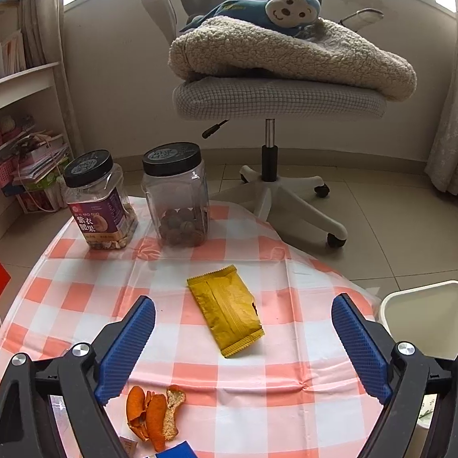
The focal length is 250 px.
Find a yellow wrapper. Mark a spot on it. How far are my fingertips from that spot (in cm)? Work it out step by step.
Where the fingertips would meet: pixel (243, 297), depth ≈ 13.1 cm
Yellow wrapper: pixel (226, 314), depth ≈ 29.9 cm
Forward = object depth − fingertip depth = 29.9 − 13.1 = 16.8 cm
Right of the fingertips ≈ -2.1 cm
Down from the fingertips ≈ 6.7 cm
Distance = √(forward² + right² + down²) = √(16.8² + (-2.1)² + 6.7²) = 18.2 cm
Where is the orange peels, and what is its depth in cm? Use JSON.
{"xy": [154, 412], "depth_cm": 20.3}
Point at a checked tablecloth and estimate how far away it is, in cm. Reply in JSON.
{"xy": [288, 429], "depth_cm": 20.2}
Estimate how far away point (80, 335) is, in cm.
28.3
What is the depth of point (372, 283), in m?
0.664
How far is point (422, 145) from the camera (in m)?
1.112
